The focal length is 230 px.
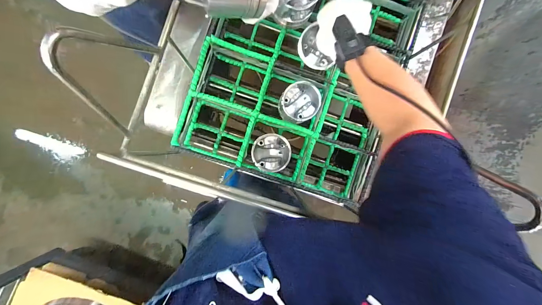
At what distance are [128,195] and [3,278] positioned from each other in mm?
535

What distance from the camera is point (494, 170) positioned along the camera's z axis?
831 mm

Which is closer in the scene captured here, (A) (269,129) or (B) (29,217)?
(A) (269,129)

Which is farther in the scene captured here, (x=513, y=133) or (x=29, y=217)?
(x=29, y=217)

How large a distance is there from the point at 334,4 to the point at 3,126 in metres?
1.758

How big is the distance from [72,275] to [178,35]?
1200 mm

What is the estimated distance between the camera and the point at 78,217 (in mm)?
1243

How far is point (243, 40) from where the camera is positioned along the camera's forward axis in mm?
622

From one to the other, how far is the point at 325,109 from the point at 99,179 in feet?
4.383

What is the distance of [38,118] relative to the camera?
1269mm

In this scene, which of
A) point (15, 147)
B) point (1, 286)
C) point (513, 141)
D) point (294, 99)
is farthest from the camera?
point (15, 147)

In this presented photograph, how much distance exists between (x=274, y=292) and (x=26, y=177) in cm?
169.2

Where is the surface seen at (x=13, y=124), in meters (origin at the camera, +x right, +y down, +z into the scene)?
(-1.395, -0.153, 1.240)

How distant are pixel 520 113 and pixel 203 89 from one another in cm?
110.0

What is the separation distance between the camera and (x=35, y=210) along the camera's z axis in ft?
4.167

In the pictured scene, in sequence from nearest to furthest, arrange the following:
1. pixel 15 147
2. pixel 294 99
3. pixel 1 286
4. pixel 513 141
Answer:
pixel 294 99 < pixel 513 141 < pixel 1 286 < pixel 15 147

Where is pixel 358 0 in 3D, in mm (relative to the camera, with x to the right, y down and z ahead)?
(167, -290, 437)

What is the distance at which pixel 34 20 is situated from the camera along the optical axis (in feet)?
4.176

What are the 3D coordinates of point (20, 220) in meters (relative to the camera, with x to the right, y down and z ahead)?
(-1.368, 0.371, 1.248)

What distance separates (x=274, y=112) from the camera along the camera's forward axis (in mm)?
658

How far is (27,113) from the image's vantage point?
126.0 centimetres

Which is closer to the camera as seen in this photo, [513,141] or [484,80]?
[513,141]

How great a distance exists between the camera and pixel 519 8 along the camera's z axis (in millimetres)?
937
